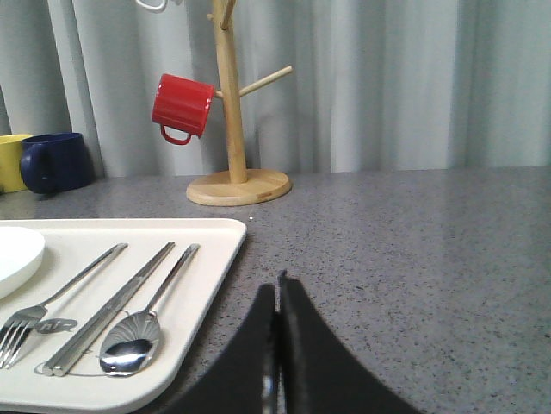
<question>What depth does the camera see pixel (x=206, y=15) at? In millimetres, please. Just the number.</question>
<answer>627</answer>
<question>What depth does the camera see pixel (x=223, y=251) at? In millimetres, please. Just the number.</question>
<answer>412</answer>
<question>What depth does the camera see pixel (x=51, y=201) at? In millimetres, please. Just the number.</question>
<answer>603</answer>
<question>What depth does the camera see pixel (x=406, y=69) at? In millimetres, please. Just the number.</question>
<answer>613</answer>
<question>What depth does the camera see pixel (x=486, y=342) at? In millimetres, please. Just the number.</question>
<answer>270</answer>
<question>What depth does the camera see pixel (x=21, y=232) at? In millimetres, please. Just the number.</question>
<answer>451</answer>
